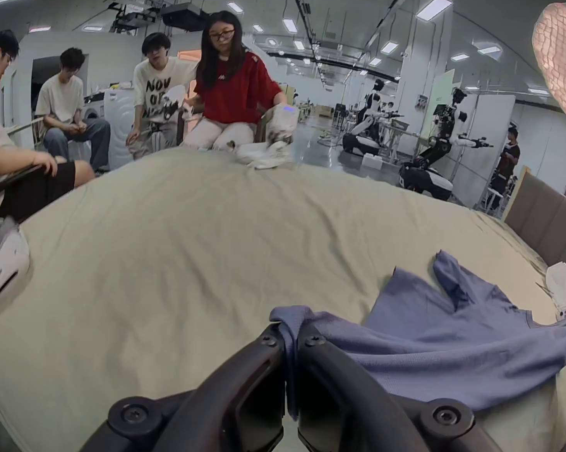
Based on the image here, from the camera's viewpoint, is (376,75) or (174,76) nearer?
(174,76)

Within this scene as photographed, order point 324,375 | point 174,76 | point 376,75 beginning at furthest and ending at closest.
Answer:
point 376,75 → point 174,76 → point 324,375

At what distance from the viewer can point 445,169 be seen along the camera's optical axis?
313.9 cm

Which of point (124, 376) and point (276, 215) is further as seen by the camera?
point (276, 215)

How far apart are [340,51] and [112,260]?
8.12 m

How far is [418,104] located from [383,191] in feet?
18.46

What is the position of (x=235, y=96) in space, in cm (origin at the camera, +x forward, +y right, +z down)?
(111.2, -27.6, -75.1)

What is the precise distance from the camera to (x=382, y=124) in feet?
11.86

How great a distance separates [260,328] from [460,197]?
3.59 metres

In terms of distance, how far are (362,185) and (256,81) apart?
829 millimetres

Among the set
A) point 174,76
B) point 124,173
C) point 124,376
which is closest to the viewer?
point 124,376

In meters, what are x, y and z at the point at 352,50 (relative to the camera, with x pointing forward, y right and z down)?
(5.439, 2.189, -5.789)

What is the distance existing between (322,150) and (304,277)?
12.360 feet

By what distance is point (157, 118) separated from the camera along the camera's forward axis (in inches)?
56.19

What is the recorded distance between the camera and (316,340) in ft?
0.28

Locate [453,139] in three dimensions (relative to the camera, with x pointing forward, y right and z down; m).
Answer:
(1.945, 1.995, -1.047)

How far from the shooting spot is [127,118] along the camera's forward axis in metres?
1.74

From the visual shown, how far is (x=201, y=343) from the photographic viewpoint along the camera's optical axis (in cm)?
23.8

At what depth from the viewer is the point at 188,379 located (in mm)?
194

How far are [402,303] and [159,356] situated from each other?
0.38 m

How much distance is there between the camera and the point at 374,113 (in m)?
3.42

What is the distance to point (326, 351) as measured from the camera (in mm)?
75

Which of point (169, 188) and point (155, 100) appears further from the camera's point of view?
point (155, 100)
